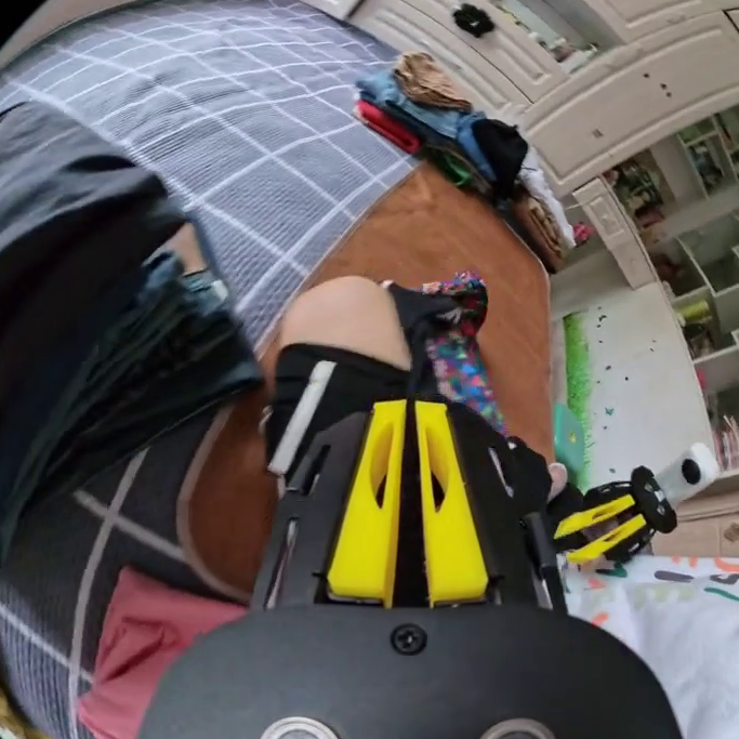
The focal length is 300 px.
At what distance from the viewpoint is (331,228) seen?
811 millimetres

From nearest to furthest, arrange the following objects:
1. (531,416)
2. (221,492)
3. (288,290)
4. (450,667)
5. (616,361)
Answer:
(450,667) → (221,492) → (288,290) → (531,416) → (616,361)

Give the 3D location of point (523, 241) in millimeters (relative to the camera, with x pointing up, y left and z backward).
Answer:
(787, -885, -1589)

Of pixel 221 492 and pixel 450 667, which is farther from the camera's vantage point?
pixel 221 492

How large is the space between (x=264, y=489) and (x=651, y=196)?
13.942 ft

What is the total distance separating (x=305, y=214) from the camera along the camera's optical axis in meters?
0.781

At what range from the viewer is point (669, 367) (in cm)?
172.6

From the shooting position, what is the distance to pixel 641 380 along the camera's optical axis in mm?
1920

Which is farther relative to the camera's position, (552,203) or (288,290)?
(552,203)

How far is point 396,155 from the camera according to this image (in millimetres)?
1197

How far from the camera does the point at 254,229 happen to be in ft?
2.223

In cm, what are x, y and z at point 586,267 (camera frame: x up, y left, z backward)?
(128.8, -250.8, -291.7)

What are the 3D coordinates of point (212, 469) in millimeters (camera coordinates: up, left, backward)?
(-148, 251, -431)

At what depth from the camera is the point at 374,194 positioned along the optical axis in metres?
0.990

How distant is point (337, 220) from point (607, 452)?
2523 mm

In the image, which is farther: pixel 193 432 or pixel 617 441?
pixel 617 441

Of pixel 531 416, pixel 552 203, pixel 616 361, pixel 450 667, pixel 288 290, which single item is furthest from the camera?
pixel 616 361

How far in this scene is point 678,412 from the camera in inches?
59.16

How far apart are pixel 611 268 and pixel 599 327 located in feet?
2.565

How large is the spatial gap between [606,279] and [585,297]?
32.8 centimetres

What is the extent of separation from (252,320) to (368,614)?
60.8 cm

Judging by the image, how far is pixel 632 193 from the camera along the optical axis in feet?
7.066

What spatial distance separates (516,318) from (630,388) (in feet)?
5.939
